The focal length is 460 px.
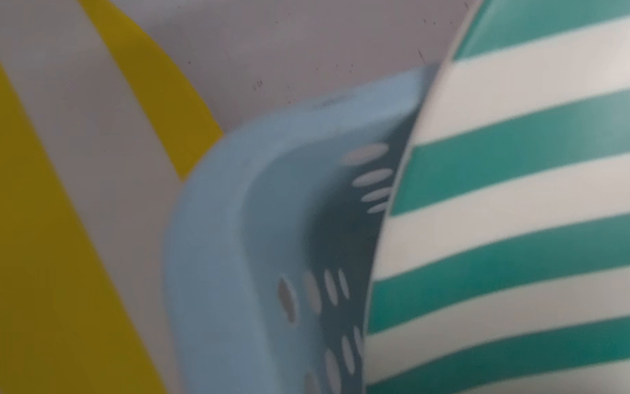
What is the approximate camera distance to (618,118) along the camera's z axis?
0.057m

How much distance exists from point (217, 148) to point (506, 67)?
0.151ft

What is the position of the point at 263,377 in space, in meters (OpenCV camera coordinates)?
(-0.006, 0.024, 0.072)

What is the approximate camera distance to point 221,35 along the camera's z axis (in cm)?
16.5

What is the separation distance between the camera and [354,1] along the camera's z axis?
161 mm

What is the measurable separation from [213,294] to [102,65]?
0.112 metres

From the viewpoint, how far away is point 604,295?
0.071 m

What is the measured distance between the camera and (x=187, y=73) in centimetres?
16.4

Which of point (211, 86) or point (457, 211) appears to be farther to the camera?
point (211, 86)

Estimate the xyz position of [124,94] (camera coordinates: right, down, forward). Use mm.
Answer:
(-55, -30, 159)

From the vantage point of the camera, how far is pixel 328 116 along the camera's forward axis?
0.072 metres

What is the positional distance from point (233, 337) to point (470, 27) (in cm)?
5.4

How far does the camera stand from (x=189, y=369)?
0.074 meters

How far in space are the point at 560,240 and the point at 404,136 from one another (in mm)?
30

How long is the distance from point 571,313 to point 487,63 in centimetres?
4.5

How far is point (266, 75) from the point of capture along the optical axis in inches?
6.36

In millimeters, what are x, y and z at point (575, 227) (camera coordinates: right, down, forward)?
(42, 5, 66)

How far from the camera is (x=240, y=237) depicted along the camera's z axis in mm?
74

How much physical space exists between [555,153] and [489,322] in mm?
31

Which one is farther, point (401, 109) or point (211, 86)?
point (211, 86)

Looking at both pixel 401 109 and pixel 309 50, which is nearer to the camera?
pixel 401 109
